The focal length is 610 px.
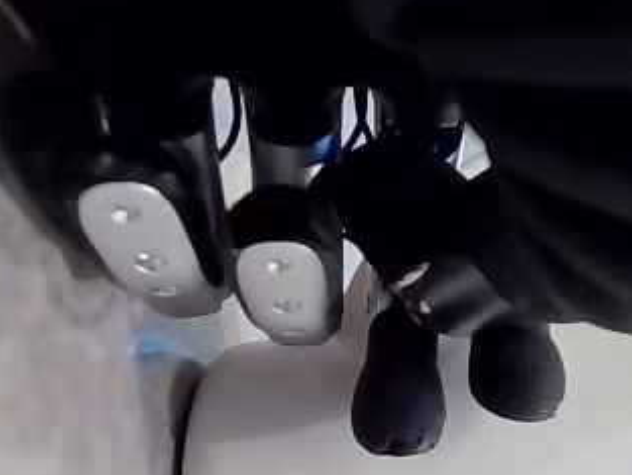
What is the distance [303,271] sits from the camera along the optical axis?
9.7 centimetres

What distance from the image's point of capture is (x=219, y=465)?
123 mm

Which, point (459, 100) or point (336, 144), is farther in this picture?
point (336, 144)

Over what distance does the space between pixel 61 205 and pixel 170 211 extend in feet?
0.048

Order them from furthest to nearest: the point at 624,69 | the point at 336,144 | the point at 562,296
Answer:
the point at 336,144 > the point at 562,296 > the point at 624,69

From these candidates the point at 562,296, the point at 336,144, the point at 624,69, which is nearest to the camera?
the point at 624,69

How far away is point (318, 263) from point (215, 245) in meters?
0.016

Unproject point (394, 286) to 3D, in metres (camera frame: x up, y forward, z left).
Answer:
(-0.007, 0.091, -0.012)

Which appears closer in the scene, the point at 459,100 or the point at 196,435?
the point at 459,100

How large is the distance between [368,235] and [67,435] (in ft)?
0.169

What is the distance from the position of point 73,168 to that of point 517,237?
5.5 cm

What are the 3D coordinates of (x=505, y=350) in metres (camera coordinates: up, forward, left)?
(-0.017, 0.089, -0.029)

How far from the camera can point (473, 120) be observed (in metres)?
0.062

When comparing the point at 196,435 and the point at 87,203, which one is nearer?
the point at 87,203

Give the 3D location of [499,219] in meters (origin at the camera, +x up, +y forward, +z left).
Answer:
(0.002, 0.074, -0.022)

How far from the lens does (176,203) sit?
87mm

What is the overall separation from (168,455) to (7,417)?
0.052 metres

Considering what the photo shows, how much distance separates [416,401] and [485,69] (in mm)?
59

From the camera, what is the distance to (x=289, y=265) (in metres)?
0.096

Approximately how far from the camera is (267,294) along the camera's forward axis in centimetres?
10.1

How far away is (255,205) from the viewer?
96mm

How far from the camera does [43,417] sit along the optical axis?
0.082 meters

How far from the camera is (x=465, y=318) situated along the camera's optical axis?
0.088m
